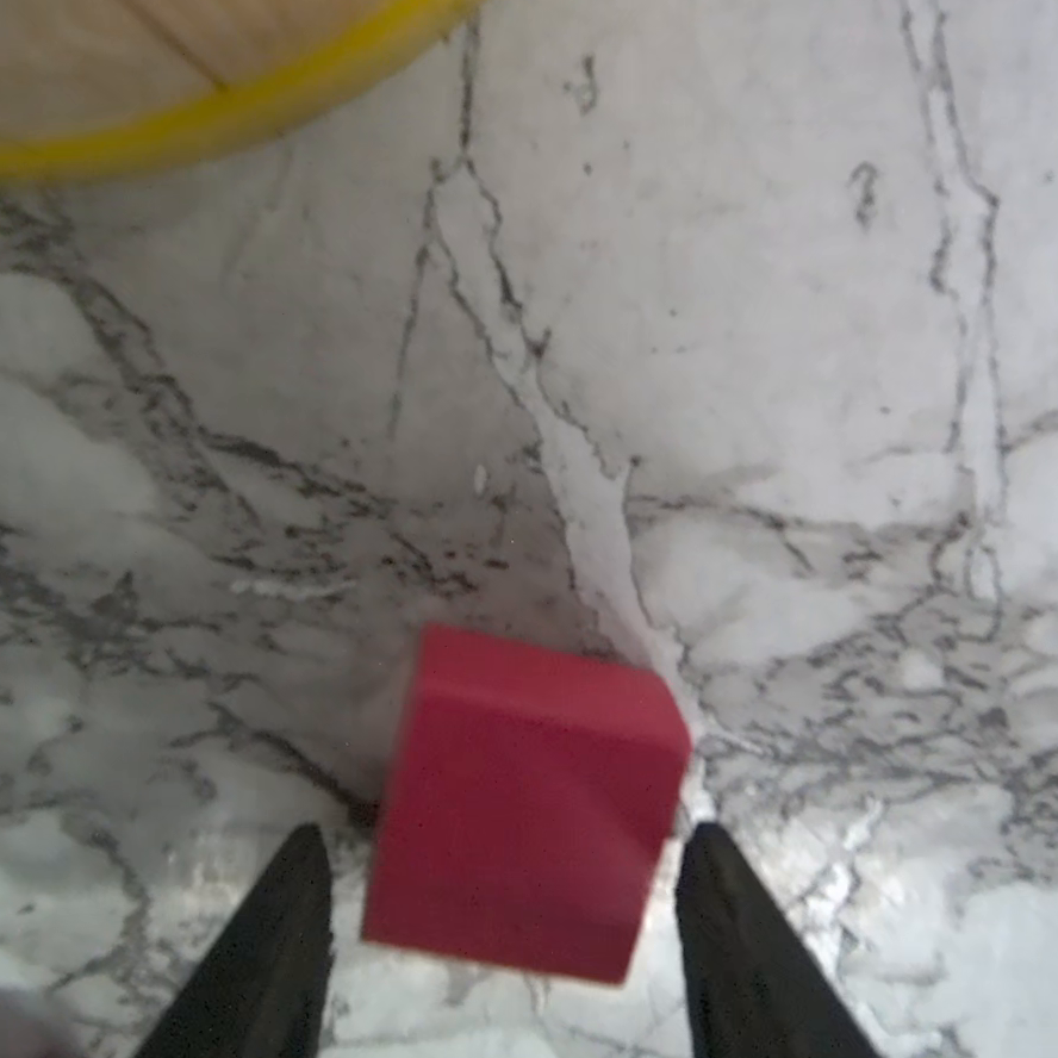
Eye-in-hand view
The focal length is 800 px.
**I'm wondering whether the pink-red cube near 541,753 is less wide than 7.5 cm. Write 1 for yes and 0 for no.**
1

